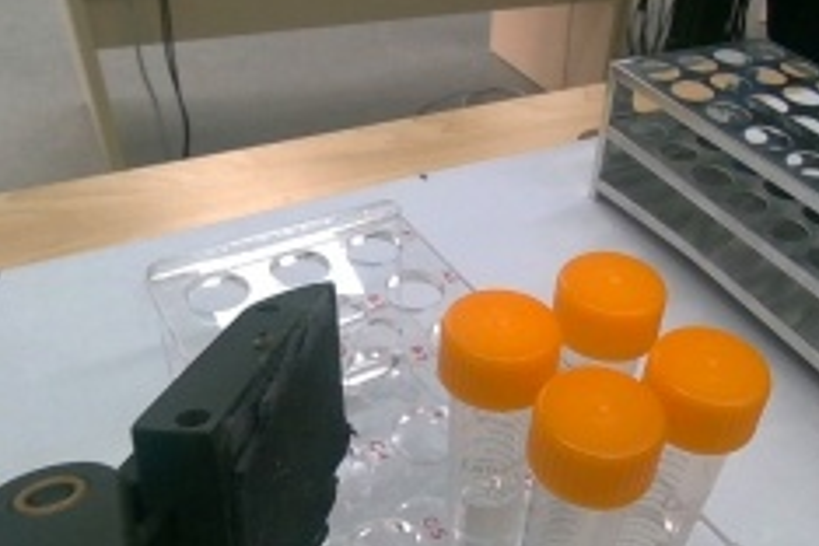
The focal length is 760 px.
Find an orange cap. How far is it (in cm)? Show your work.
Position in the image: (708, 383)
Edges: (707, 330), (707, 453)
Size in the image = 453 - 330 = 123 px
Physical size ≈ 2.1 cm
Distance from the camera = focal length * physical size / size in the image = 760 * 2.1 / 123 = 13.0 cm
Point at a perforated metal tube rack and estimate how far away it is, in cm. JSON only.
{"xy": [764, 162], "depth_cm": 29.4}
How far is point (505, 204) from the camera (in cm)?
39.0
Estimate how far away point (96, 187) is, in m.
0.41
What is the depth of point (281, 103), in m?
2.02
